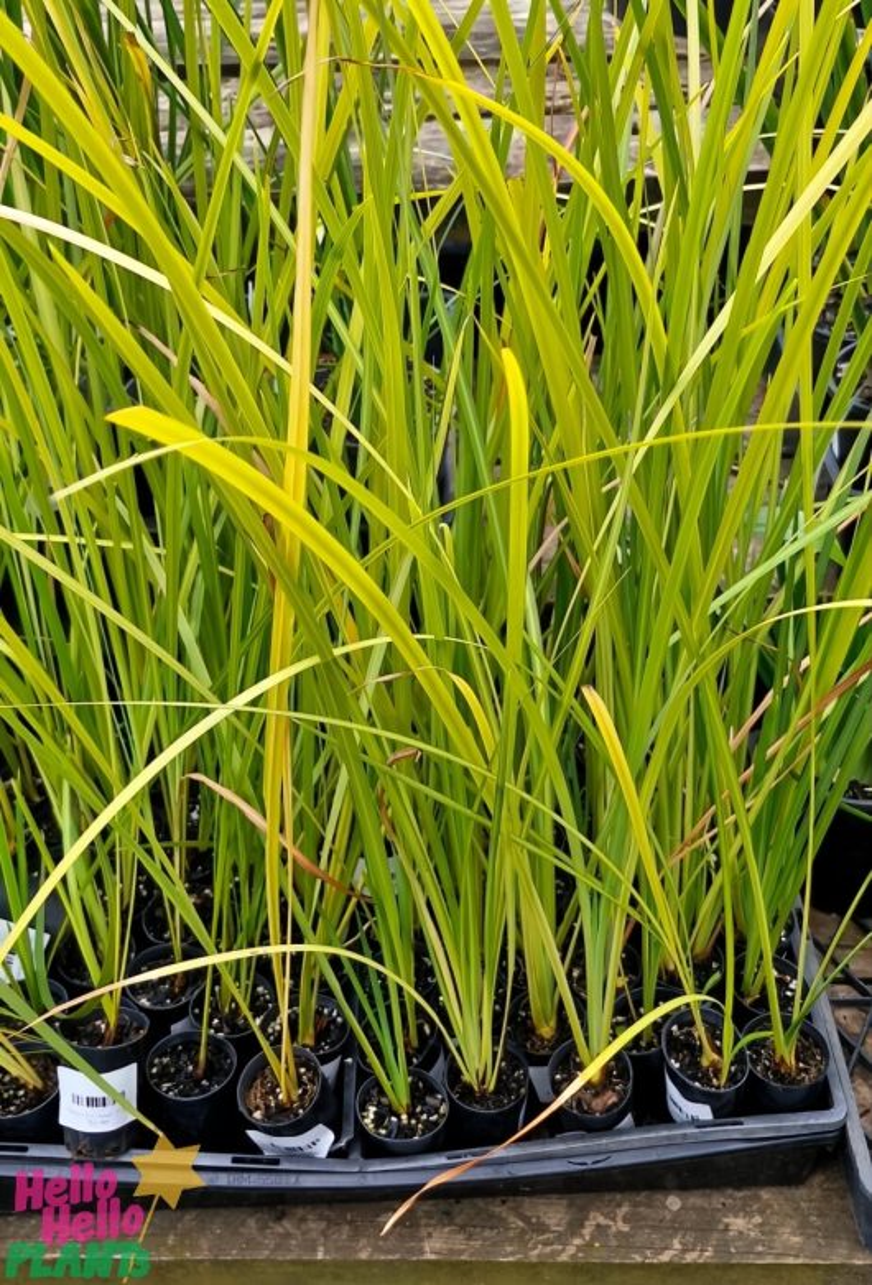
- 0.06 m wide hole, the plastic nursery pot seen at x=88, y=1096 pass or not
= yes
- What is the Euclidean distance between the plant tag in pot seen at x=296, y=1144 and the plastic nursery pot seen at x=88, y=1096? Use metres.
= 0.121
